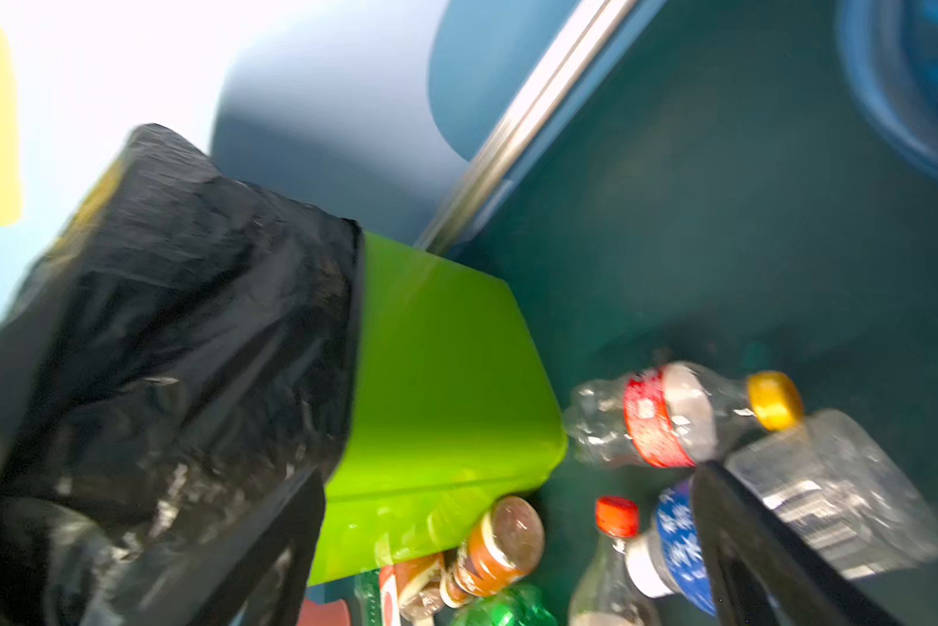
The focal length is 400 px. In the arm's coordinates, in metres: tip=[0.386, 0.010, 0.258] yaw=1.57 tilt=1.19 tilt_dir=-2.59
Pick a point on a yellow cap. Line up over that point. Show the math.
Yellow cap: pixel (771, 392)
Going straight down, the gripper lands at: (789, 469)
Gap right in the image ≈ -0.002 m
Gap up in the image ≈ 0.037 m
Image right, in the arm's axes = (cos(yaw), sin(yaw)) = (cos(1.57), sin(1.57)) = (0.001, 1.000)
Image up, in the arm's axes = (-sin(yaw), cos(yaw)) = (-1.000, 0.001)
Move = gap right * image right + gap up * image up = -0.002 * (0.001, 1.000) + 0.037 * (-1.000, 0.001) = (-0.037, -0.002) m
Target = tip + move = (0.386, 0.010) + (-0.037, -0.002) = (0.349, 0.008) m
Distance to move = sqrt((-0.037)^2 + (-0.002)^2) = 0.037 m
Lined up to begin with (within 0.02 m)? 0.037 >= 0.02, so no
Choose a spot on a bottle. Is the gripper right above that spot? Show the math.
Bottle: pixel (670, 416)
Going straight down, the gripper lands at: (789, 469)
Gap right in the image ≈ -0.060 m
Gap up in the image ≈ 0.029 m
Image right, in the arm's axes = (cos(yaw), sin(yaw)) = (cos(1.57), sin(1.57)) = (0.001, 1.000)
Image up, in the arm's axes = (-sin(yaw), cos(yaw)) = (-1.000, 0.001)
Move = gap right * image right + gap up * image up = -0.060 * (0.001, 1.000) + 0.029 * (-1.000, 0.001) = (-0.029, -0.060) m
Target = tip + move = (0.386, 0.010) + (-0.029, -0.060) = (0.357, -0.050) m
Distance to move = sqrt((-0.029)^2 + (-0.060)^2) = 0.067 m
Lined up (within 0.02 m)? 0.067 >= 0.02, so no
